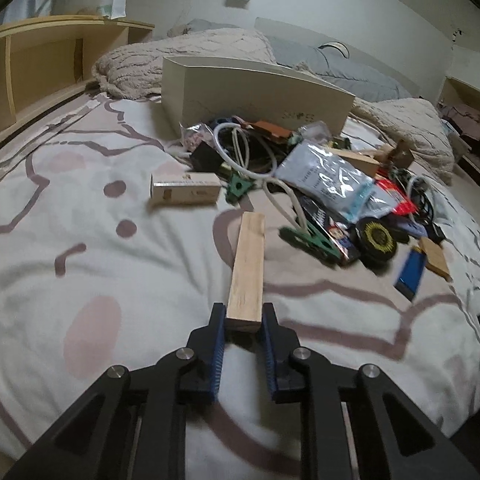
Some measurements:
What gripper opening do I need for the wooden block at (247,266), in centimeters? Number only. 1.8
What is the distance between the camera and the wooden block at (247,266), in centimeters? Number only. 13.4
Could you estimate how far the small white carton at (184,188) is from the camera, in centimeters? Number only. 16.5
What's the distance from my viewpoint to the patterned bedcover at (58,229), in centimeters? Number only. 12.6
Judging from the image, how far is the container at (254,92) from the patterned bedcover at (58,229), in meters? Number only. 0.277
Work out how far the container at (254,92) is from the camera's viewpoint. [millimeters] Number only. 249
